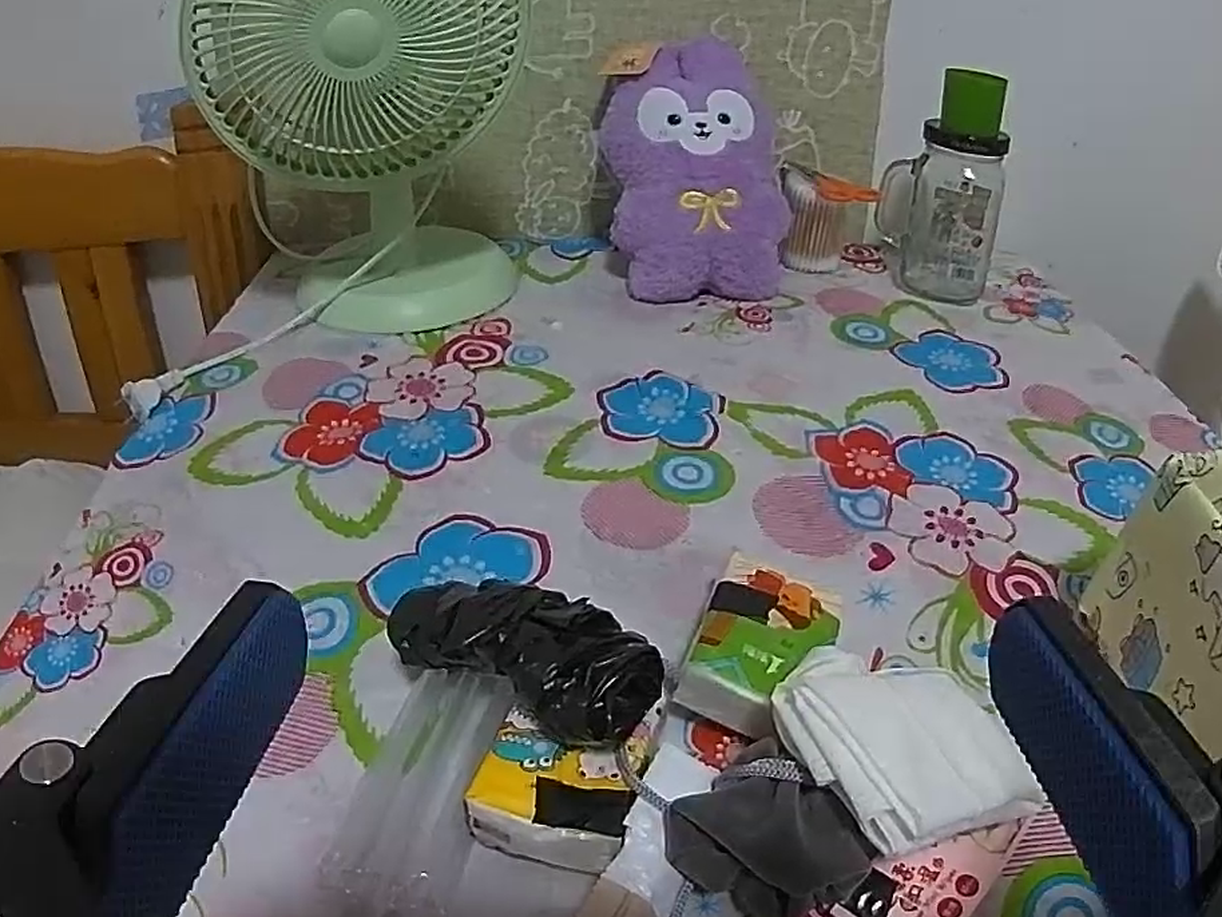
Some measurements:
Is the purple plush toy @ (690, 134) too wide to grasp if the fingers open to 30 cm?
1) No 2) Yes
1) No
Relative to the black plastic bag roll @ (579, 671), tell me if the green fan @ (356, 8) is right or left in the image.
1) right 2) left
2) left
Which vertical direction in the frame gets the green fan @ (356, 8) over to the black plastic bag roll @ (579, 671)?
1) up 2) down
2) down
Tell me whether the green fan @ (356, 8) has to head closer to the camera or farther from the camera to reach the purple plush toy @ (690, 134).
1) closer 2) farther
2) farther
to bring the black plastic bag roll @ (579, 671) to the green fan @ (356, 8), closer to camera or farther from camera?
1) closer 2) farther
2) farther
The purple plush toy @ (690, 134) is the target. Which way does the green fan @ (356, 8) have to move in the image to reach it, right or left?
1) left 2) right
2) right
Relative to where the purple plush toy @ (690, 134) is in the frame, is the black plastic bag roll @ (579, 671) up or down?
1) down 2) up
1) down
